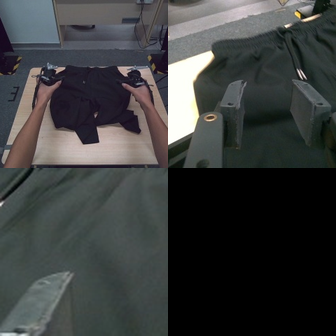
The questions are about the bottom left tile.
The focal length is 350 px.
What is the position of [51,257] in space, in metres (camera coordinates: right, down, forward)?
(-0.024, 0.005, 0.271)

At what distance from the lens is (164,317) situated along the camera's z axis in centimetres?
23.0

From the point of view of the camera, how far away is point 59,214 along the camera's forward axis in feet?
0.97

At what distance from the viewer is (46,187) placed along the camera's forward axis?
12.43 inches

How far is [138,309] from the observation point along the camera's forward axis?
236 mm

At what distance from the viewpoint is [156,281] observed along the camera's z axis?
0.24m

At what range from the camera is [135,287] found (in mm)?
244

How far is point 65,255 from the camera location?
270 mm

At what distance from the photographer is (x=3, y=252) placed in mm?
282

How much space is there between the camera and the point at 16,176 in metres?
0.33
